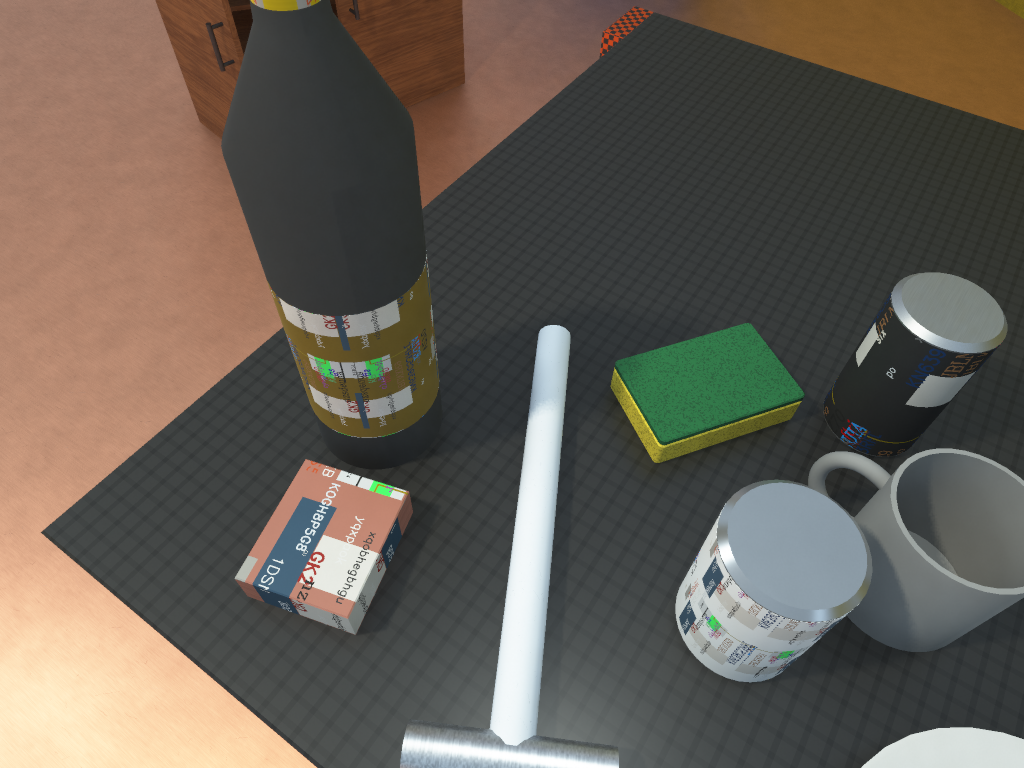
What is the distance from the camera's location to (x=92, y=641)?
1118mm

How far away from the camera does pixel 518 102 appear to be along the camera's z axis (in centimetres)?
206.0

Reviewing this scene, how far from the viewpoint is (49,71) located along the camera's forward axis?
2110mm

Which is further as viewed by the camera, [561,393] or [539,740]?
[561,393]

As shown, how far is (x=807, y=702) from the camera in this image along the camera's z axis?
40.4 centimetres

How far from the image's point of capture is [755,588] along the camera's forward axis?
1.084ft

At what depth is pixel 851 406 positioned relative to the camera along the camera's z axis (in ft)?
1.591

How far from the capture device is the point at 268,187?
1.005 ft

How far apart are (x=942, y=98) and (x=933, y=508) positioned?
2.171 metres

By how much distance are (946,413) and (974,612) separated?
204mm

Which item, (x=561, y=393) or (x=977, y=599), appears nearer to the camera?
(x=977, y=599)

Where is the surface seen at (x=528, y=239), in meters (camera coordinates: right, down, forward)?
(0.015, -0.129, 0.636)

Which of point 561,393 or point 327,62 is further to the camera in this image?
point 561,393

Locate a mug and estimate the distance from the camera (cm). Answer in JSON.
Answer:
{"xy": [952, 529], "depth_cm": 44.1}

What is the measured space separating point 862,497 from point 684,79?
0.529 m

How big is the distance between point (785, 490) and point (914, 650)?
15.4 cm

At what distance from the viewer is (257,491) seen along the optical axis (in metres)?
0.478

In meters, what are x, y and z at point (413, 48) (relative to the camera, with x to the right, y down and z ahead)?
(-0.265, -0.903, 1.918)
